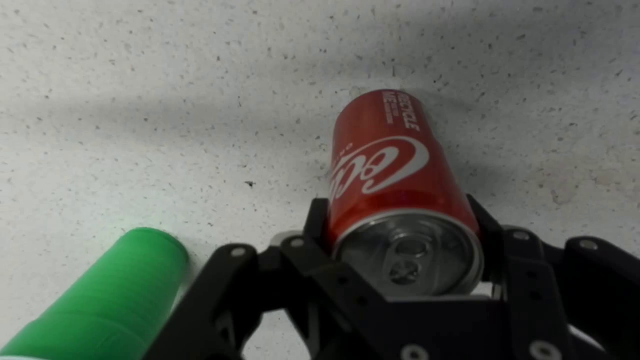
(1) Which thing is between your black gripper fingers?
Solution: A red Coca-Cola can is between your black gripper fingers.
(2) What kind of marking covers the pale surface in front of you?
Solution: The pale surface is covered in small dark speckles.
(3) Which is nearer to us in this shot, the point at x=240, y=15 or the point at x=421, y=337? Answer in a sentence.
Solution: Of the point at x=240, y=15 and the point at x=421, y=337, the camera is closer to the point at x=421, y=337.
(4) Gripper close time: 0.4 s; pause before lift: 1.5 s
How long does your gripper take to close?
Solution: Your gripper takes 0.4 s to close.
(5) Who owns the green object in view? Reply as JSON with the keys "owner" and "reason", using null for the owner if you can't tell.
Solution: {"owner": null, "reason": "The photo can't show who owns the green object."}
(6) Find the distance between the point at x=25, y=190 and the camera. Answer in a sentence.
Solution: Relative to the camera, the point at x=25, y=190 sits at a depth of 28.2 cm.
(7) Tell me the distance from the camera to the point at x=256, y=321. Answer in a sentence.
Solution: The camera is separated from the point at x=256, y=321 by 12.1 cm.
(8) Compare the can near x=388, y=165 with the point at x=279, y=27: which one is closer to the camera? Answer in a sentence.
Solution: Comparing the can near x=388, y=165 and the point at x=279, y=27, the smaller distance from the camera belongs to the can near x=388, y=165.
